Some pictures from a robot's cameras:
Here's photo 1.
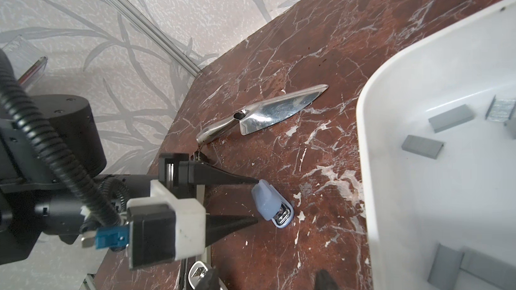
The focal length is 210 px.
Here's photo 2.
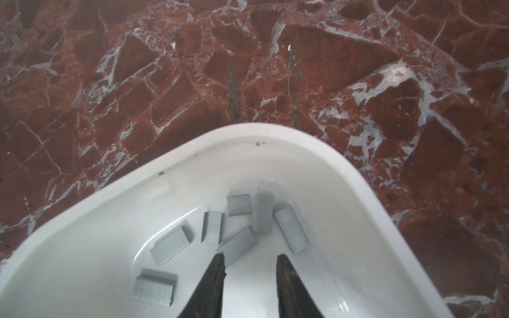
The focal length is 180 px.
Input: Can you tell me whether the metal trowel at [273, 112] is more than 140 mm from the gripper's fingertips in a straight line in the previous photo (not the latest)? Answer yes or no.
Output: yes
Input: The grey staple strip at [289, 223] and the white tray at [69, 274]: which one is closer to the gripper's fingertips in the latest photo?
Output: the grey staple strip
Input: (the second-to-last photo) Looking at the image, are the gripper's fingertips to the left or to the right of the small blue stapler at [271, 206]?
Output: left
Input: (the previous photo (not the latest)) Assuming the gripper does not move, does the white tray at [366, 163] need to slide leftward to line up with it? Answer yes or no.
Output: yes
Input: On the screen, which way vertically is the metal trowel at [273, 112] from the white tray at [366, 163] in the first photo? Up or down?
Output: up
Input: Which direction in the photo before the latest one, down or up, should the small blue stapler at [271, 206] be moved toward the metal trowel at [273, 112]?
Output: up
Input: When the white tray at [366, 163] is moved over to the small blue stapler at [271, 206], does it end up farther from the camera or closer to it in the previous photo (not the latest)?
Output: farther
